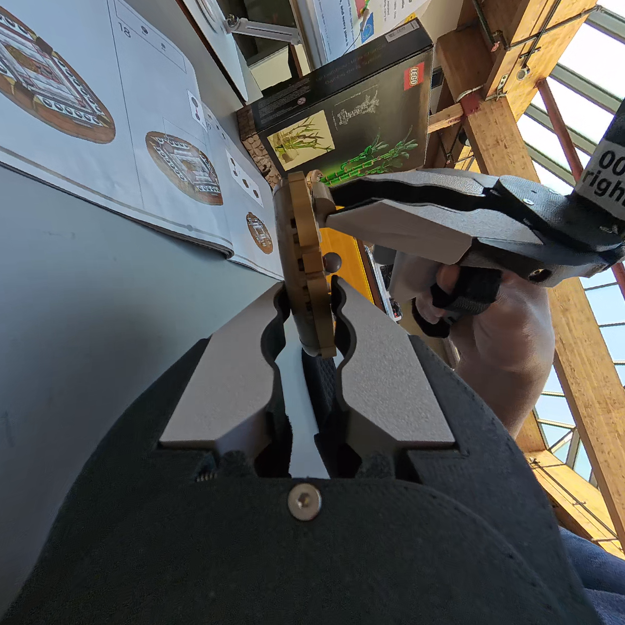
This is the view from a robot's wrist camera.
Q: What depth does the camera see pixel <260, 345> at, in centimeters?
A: 9.1
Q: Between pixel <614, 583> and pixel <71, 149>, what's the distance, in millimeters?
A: 517
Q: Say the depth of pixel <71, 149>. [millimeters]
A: 134
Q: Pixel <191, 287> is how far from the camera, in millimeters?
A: 195
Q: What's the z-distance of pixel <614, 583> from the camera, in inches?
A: 10.0
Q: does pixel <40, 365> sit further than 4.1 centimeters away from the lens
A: yes
